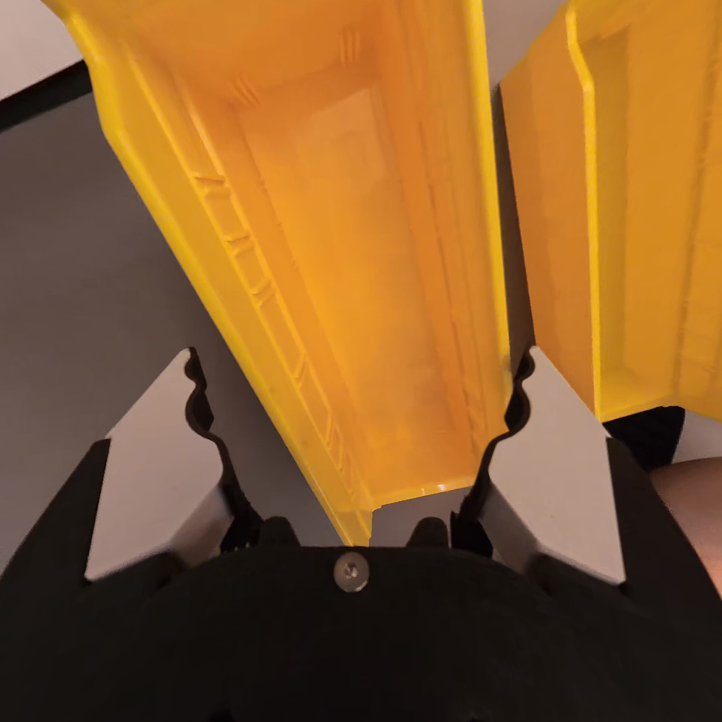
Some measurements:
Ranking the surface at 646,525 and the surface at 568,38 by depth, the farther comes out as the surface at 568,38.
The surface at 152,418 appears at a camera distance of 3.4 inches.
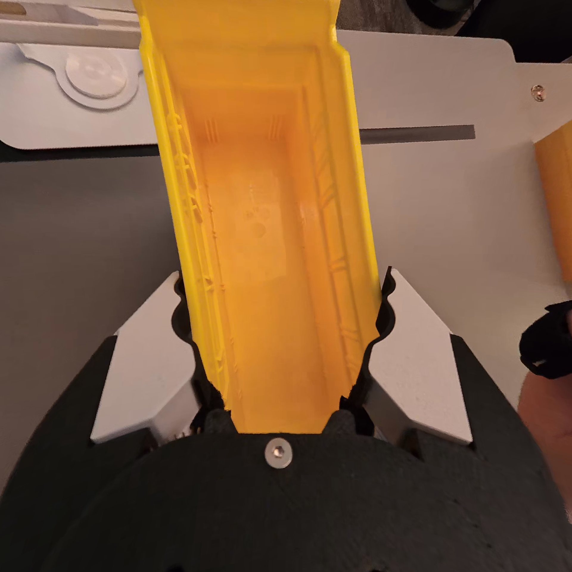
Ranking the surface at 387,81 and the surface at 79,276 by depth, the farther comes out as the surface at 387,81.
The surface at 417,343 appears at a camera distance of 3.2 inches.
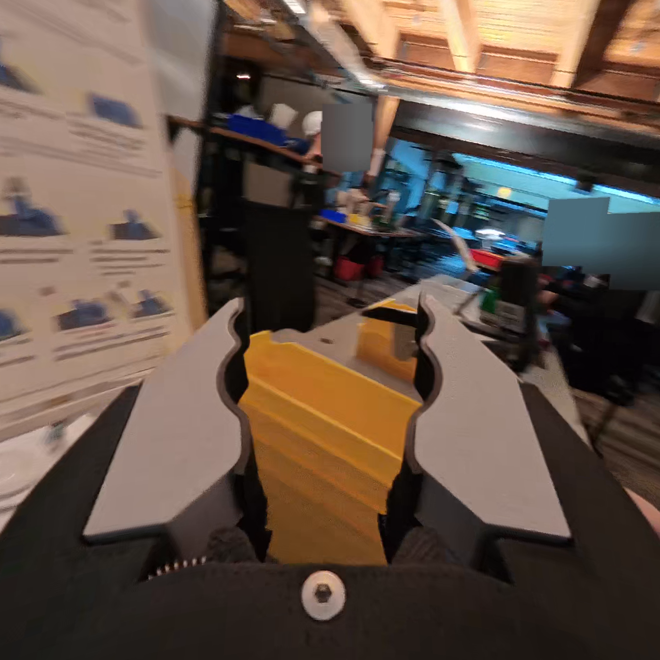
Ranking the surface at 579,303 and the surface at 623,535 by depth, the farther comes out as the surface at 579,303.
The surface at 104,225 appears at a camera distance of 13.1 inches.
